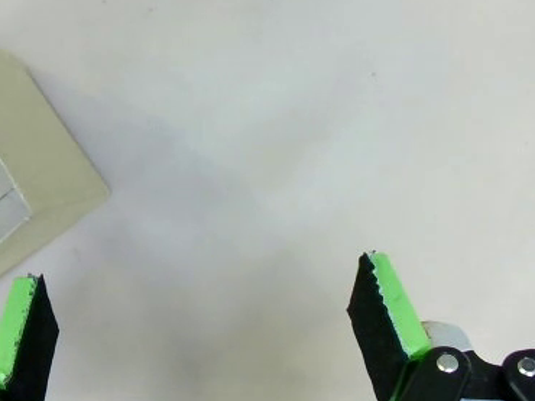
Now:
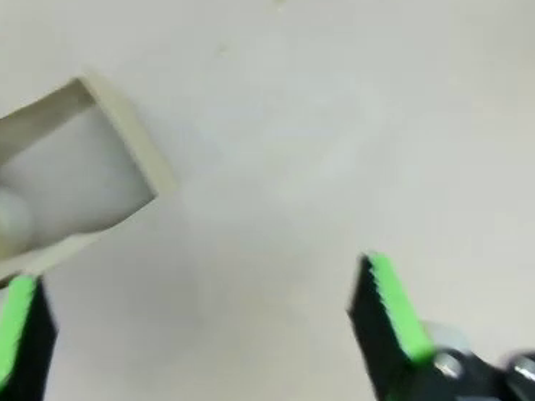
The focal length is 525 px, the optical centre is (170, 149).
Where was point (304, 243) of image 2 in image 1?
[307, 270]
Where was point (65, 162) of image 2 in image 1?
out of view
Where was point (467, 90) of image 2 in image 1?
[527, 22]
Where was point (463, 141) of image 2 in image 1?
[529, 96]
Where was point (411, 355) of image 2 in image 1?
on the gripper
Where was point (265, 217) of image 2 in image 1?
[244, 234]
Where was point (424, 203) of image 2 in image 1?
[483, 193]
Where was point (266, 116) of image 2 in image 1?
[235, 77]
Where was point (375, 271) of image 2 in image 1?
on the gripper
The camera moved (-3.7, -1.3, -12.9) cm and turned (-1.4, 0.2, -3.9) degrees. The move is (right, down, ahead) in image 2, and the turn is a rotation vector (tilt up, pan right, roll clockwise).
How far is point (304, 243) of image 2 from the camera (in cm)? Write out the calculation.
Match in image 1: (307, 270)
Lens distortion: too large to triangulate
Depth by eye ≈ 36.4 cm
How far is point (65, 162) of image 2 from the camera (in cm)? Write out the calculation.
Match in image 1: out of view, so can't triangulate
Depth by eye ≈ 38.8 cm
